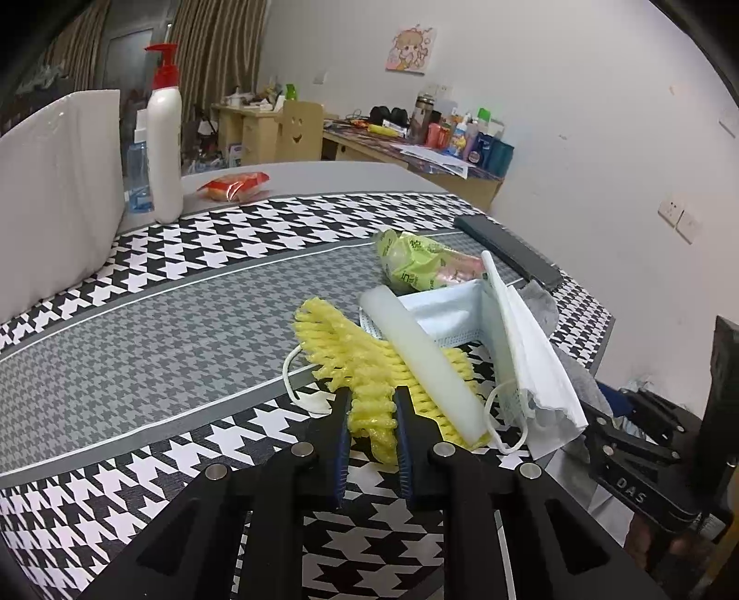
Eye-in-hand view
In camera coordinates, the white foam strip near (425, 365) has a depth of 5.7 inches.
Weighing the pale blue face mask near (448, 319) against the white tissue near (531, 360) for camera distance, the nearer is the white tissue.
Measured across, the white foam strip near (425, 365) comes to 0.8 inches.
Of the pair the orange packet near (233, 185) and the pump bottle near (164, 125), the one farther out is the orange packet.
